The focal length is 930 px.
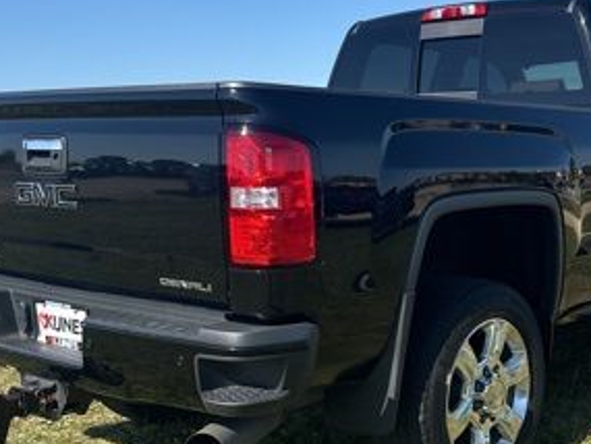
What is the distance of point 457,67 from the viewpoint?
16.1ft

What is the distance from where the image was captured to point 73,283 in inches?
129

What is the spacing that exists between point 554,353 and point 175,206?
337cm

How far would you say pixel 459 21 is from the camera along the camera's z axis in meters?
4.87

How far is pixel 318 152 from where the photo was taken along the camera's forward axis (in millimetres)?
2748

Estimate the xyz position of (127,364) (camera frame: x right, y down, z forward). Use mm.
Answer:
(-514, 439, 2917)

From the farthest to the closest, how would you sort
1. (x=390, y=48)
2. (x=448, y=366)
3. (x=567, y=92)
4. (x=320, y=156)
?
(x=390, y=48)
(x=567, y=92)
(x=448, y=366)
(x=320, y=156)

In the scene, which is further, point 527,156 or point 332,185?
point 527,156

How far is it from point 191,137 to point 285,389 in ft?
2.59

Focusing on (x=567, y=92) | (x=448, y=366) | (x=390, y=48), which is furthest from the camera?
(x=390, y=48)

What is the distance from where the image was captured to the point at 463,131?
3297 millimetres

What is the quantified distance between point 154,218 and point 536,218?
164 cm

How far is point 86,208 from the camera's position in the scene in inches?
124

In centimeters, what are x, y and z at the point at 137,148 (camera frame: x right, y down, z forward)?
(-48, -22, 296)

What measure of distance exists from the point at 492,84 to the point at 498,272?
1.24 meters

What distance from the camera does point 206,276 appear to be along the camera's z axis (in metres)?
2.82

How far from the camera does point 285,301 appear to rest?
271cm

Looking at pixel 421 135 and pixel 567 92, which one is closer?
pixel 421 135

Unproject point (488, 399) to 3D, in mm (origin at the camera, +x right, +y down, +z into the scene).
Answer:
(742, 681, 3507)

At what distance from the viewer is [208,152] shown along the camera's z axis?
277 centimetres

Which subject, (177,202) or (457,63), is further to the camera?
(457,63)

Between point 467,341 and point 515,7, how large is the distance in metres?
1.99

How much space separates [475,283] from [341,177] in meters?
0.92
